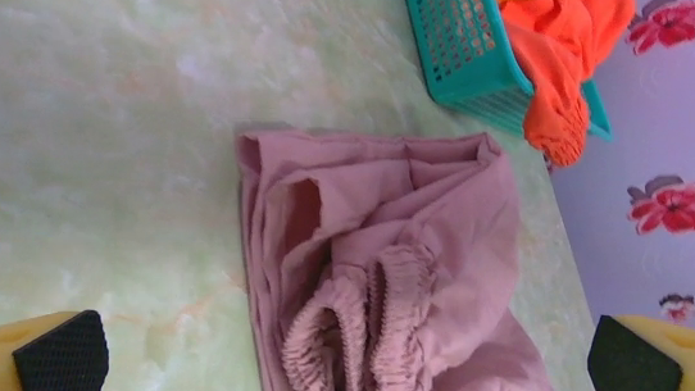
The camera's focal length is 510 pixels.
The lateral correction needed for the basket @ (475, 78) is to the right.
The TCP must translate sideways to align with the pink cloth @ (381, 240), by 2 cm to the right.
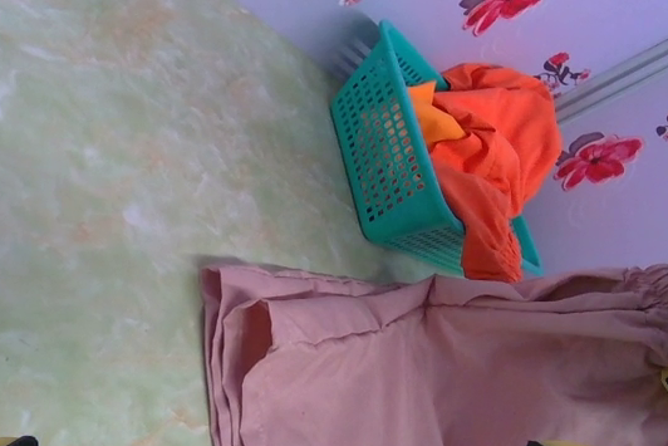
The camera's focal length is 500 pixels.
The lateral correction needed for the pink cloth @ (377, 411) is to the right.
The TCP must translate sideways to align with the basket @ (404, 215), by 12 cm to the right.
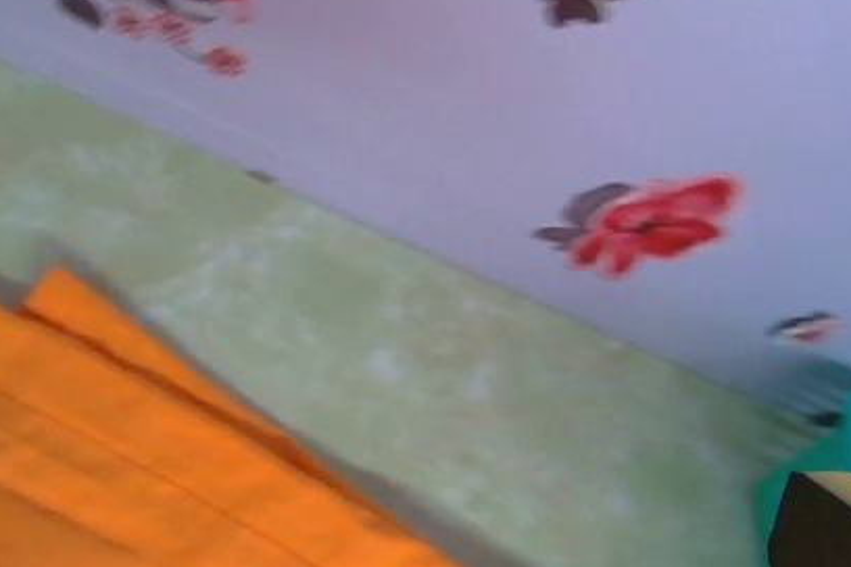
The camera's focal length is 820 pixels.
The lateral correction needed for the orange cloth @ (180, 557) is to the left.
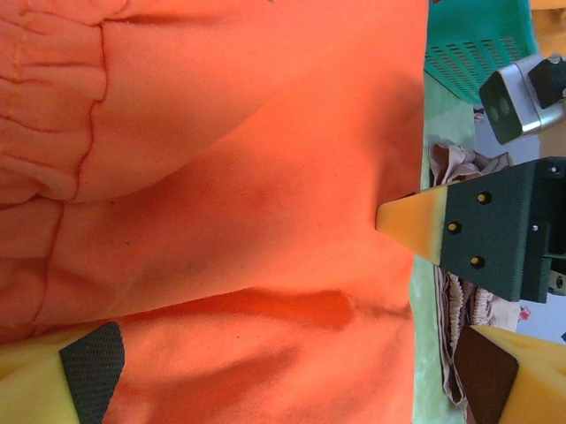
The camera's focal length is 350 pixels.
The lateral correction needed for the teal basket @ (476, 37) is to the right.
